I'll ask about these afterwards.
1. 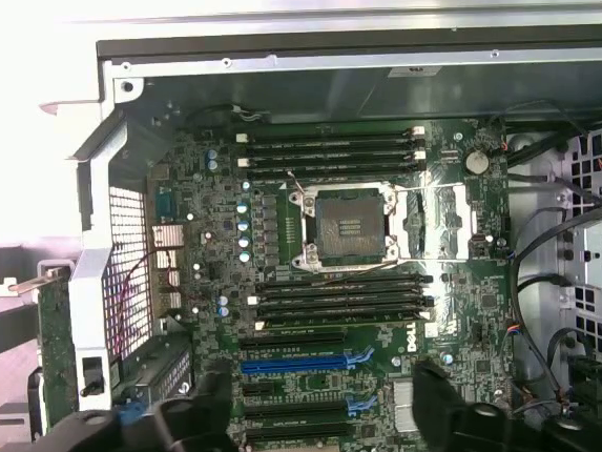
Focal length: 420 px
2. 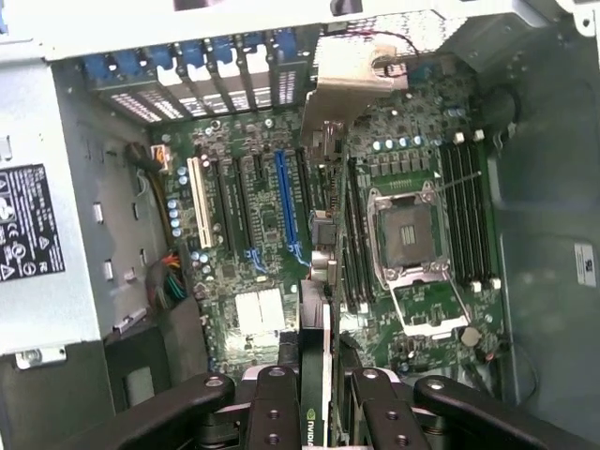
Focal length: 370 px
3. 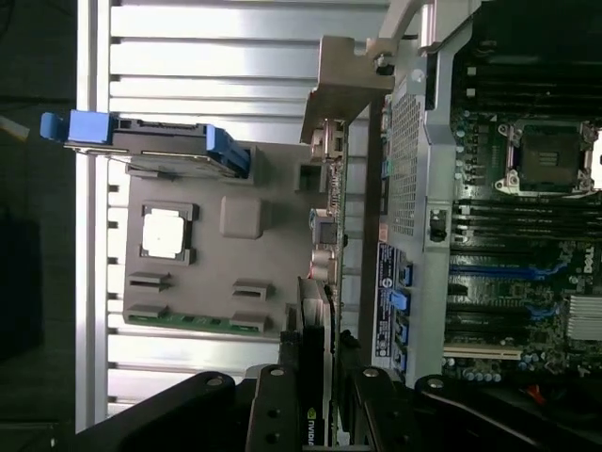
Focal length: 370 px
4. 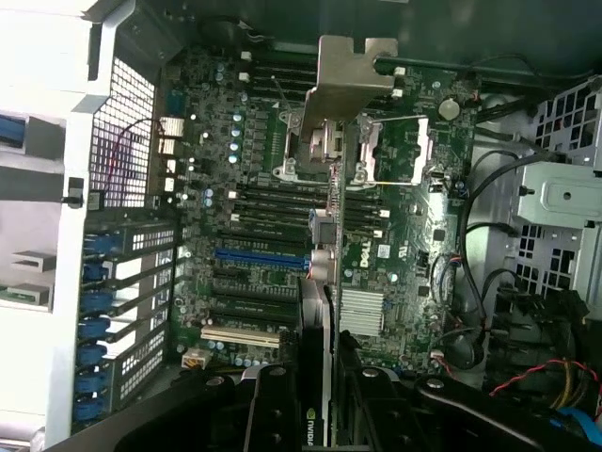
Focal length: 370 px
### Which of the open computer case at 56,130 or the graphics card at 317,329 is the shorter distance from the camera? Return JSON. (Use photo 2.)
{"estimate": "graphics card"}

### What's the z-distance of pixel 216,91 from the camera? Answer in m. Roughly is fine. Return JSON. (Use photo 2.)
{"estimate_m": 0.29}

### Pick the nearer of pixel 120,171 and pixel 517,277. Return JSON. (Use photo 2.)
{"estimate": "pixel 120,171"}

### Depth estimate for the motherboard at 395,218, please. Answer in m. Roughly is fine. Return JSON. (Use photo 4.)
{"estimate_m": 0.37}

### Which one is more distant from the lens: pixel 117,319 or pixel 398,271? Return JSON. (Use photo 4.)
{"estimate": "pixel 398,271"}

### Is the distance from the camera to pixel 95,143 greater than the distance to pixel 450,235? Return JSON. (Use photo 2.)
{"estimate": false}

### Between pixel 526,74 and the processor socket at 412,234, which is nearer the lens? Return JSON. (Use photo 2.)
{"estimate": "pixel 526,74"}

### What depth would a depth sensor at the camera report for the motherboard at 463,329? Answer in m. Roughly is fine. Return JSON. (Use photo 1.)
{"estimate_m": 0.36}

